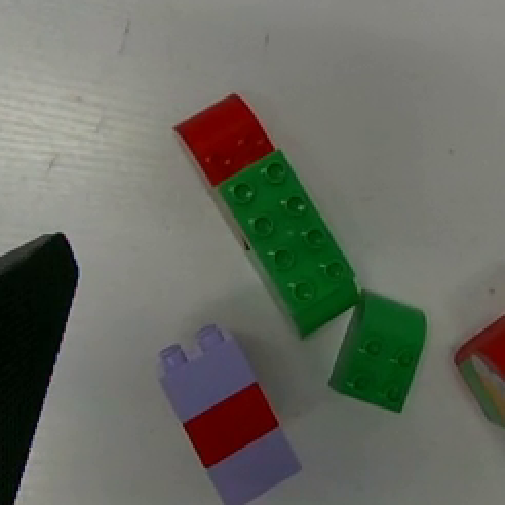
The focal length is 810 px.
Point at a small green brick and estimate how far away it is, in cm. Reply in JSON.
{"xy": [378, 352], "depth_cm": 35.6}
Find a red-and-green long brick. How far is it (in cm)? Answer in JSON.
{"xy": [267, 220], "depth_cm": 32.8}
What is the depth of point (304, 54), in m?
0.38
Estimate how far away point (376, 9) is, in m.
0.39
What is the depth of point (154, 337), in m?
0.35
